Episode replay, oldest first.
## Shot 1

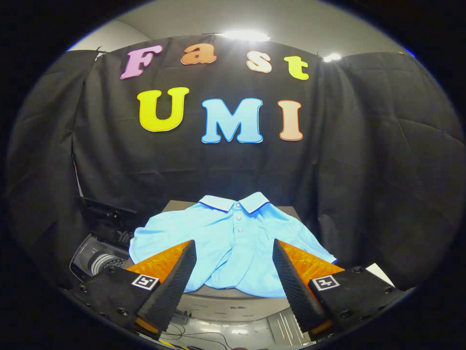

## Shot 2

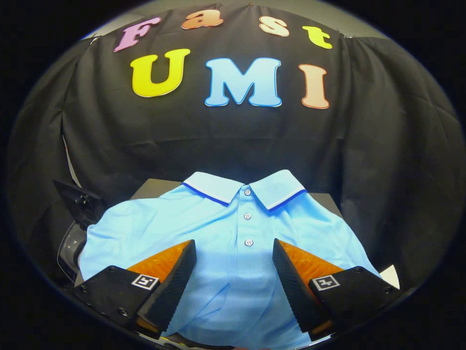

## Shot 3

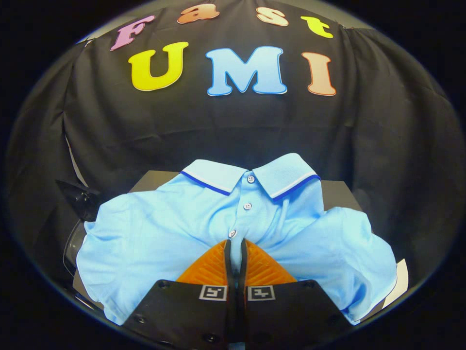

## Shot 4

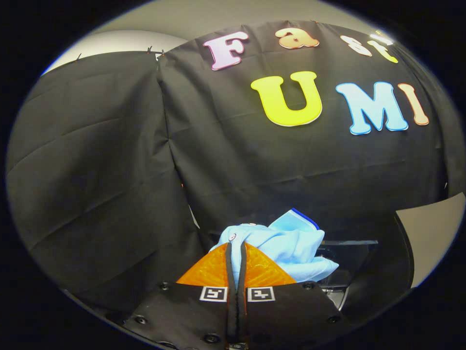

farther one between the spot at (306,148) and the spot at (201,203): The spot at (201,203)
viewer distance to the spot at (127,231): 0.482 meters
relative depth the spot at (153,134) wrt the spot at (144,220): 0.090 meters
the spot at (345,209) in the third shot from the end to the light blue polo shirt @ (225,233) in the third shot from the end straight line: 0.846 meters
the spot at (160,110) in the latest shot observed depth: 0.682 meters
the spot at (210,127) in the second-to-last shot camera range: 0.703 meters
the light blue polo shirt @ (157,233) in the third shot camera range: 0.148 meters
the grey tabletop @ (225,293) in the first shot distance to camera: 0.168 meters
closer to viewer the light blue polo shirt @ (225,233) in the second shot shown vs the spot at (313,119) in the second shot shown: The light blue polo shirt @ (225,233) in the second shot shown
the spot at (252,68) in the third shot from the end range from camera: 0.560 meters
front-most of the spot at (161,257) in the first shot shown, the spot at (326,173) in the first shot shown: The spot at (161,257) in the first shot shown
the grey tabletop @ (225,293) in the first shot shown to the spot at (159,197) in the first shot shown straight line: 0.874 meters
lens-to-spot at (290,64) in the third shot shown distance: 0.504 meters
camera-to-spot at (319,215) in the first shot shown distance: 0.894 meters
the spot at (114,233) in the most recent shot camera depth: 0.435 meters
